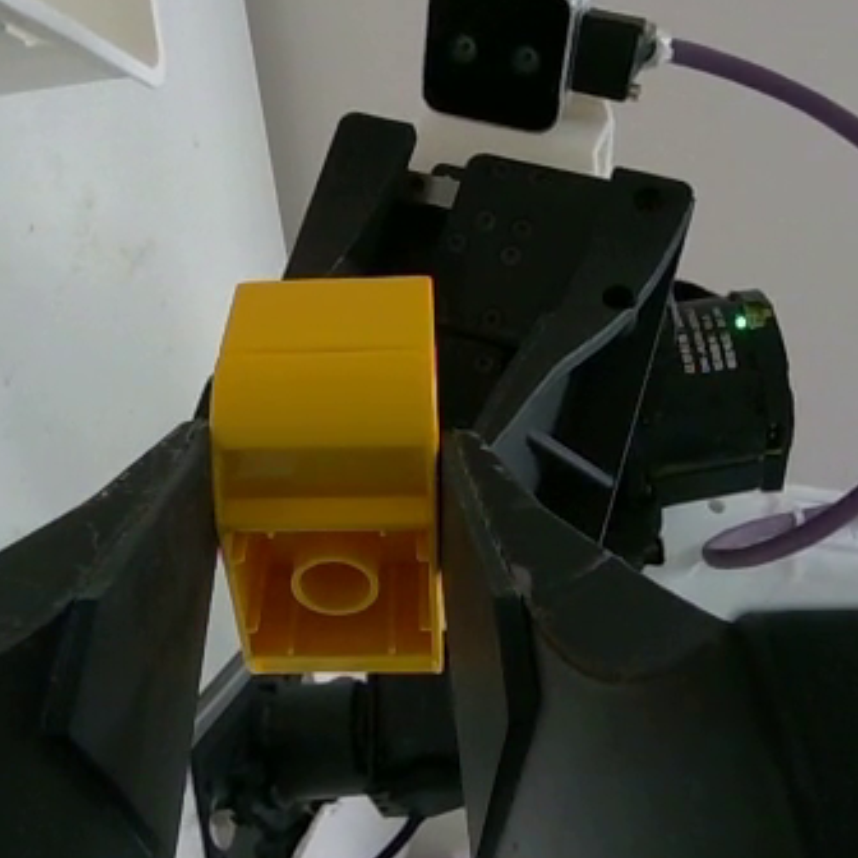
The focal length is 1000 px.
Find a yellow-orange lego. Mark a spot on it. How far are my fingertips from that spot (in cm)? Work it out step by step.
Where the fingertips would meet: pixel (343, 447), depth ~ 14.9 cm
Yellow-orange lego: pixel (323, 376), depth ~ 13.9 cm
Ahead = object depth - fingertip depth = 13.9 - 14.9 = -1.0 cm
Right of the fingertips ~ -0.3 cm
Down from the fingertips ~ -1.1 cm
Distance = sqrt(ahead**2 + right**2 + down**2) = sqrt((-1.0)**2 + (-0.3)**2 + (-1.1)**2) = 1.5 cm
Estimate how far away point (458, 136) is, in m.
0.285
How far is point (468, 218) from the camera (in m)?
0.265
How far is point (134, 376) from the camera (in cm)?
49.1
